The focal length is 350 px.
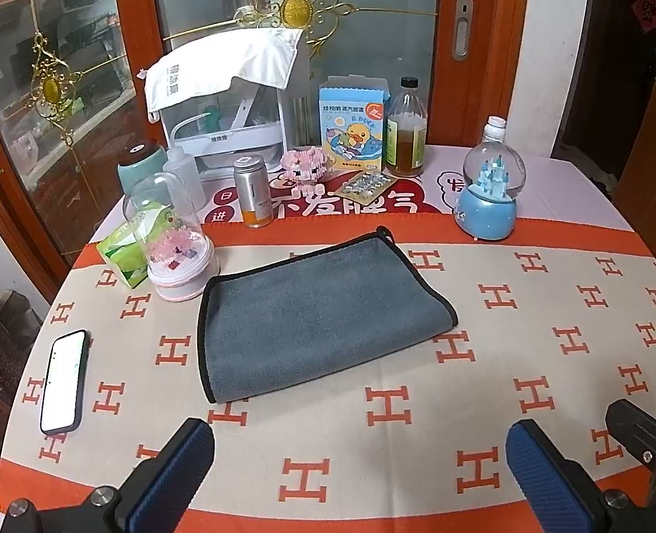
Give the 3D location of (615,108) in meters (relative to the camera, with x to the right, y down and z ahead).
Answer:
(2.316, -1.478, 1.979)

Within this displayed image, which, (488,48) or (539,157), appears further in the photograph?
(539,157)

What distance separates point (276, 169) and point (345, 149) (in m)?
0.145

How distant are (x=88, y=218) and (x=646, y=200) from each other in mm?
2813

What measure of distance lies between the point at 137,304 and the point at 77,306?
13.8cm

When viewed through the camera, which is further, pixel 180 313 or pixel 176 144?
pixel 176 144

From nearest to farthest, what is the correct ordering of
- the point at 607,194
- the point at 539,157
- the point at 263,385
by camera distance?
the point at 263,385, the point at 539,157, the point at 607,194

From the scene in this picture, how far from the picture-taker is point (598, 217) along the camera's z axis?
22.97 inches

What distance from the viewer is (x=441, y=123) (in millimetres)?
782

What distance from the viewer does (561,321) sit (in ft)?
1.319

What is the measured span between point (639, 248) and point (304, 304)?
0.678 meters

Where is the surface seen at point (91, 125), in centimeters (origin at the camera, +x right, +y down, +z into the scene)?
(-73.5, -46.9, 84.9)

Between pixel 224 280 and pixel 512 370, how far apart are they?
0.389 meters

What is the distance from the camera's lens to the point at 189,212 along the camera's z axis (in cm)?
44.7

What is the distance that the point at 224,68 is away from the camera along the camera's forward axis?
52.7 cm

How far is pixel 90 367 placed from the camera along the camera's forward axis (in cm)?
39.8

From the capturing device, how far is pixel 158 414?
1.141 ft

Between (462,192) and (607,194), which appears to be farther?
(607,194)

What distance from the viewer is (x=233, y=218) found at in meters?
0.609

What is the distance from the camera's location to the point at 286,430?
330 mm

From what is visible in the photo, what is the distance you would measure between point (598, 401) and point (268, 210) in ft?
1.831

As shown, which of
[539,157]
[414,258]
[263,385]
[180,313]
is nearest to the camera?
[263,385]

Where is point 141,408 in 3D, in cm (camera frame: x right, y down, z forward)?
(-22.9, 15.9, 35.4)
